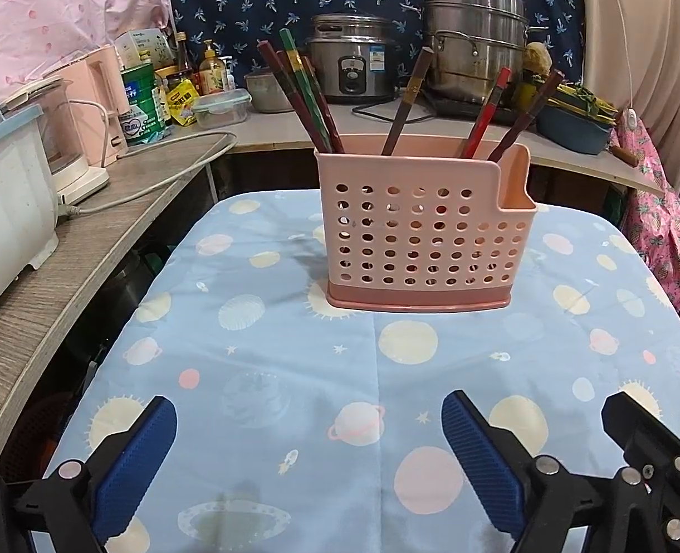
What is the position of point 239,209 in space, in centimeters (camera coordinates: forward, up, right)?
(48.4, 10.0, -14.6)

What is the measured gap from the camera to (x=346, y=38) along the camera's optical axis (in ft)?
2.374

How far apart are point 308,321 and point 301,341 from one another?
2.3 centimetres

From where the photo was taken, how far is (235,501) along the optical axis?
182 millimetres

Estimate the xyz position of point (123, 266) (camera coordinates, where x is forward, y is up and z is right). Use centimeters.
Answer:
(48.0, 2.2, -35.2)

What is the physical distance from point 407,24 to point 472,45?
0.410 meters

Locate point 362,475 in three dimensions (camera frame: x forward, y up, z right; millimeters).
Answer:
(198, -130, 17)

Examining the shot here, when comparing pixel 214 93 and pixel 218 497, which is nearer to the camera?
pixel 218 497

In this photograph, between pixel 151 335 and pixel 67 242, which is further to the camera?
pixel 67 242

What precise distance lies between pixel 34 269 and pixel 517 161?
52.7 cm

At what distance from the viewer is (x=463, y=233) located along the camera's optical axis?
261mm

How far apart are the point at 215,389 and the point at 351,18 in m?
0.885

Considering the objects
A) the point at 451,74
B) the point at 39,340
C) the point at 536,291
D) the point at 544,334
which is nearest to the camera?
the point at 39,340

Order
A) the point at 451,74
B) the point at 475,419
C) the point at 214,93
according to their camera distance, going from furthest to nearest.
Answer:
the point at 214,93 > the point at 451,74 > the point at 475,419

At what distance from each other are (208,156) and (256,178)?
0.269 m

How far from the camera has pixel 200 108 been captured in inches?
26.84

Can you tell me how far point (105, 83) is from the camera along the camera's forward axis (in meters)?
0.448

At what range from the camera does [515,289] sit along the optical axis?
1.082ft

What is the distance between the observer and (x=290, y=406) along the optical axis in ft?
0.788

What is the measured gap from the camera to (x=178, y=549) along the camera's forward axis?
0.490 ft

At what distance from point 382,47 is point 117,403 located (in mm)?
934

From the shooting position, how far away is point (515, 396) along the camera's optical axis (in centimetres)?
23.5

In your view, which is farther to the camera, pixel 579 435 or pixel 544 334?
pixel 544 334
